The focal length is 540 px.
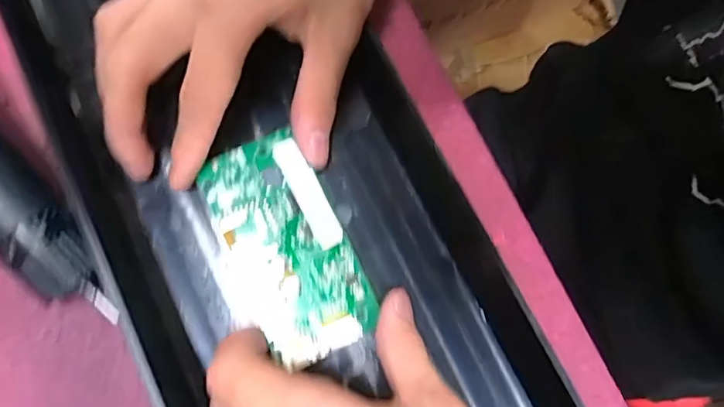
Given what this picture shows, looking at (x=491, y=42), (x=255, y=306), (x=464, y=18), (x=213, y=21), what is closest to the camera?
(x=213, y=21)

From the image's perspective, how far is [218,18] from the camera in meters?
0.199

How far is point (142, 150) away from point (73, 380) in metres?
0.101

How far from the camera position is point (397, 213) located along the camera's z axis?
0.247m

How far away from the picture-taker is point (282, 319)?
0.221 metres

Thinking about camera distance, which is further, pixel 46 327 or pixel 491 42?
pixel 491 42

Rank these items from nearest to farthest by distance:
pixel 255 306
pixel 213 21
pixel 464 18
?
1. pixel 213 21
2. pixel 255 306
3. pixel 464 18

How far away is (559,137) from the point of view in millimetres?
429

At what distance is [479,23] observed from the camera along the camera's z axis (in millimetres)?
778

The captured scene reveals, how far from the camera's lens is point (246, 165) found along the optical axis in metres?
0.236

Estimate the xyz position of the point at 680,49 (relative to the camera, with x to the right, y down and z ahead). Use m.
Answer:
(0.203, -0.098, 0.342)

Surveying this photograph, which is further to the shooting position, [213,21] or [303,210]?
[303,210]

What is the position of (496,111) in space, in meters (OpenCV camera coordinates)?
(0.118, -0.081, 0.473)

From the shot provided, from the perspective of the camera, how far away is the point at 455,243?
0.900 ft

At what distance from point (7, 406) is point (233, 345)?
10.6 centimetres

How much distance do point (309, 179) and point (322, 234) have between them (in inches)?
1.00

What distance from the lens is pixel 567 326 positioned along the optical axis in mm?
236

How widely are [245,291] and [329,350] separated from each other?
1.71 inches

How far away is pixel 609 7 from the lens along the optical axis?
34.38 inches

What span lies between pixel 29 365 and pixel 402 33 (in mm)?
222

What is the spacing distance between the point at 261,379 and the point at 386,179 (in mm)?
112

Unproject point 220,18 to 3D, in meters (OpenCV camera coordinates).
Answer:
(-0.053, -0.068, 0.199)

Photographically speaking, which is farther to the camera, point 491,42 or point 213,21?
point 491,42
